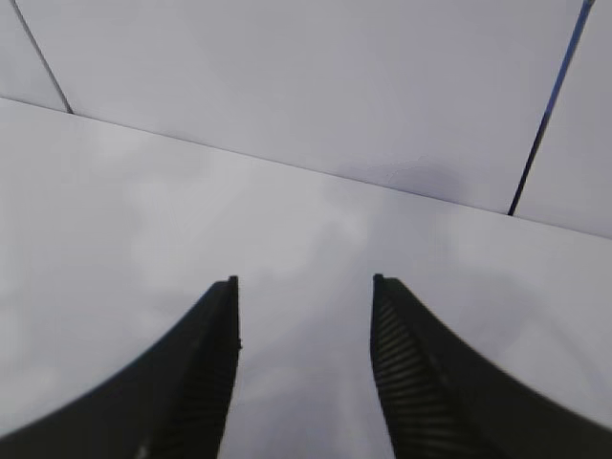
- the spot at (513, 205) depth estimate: 32.9 cm.
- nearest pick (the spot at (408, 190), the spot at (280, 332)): The spot at (280, 332).
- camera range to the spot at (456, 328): 28.2 cm.
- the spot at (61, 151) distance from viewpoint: 42.5 cm.
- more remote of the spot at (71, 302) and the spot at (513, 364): The spot at (71, 302).
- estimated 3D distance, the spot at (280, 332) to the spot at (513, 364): 13.4 cm.
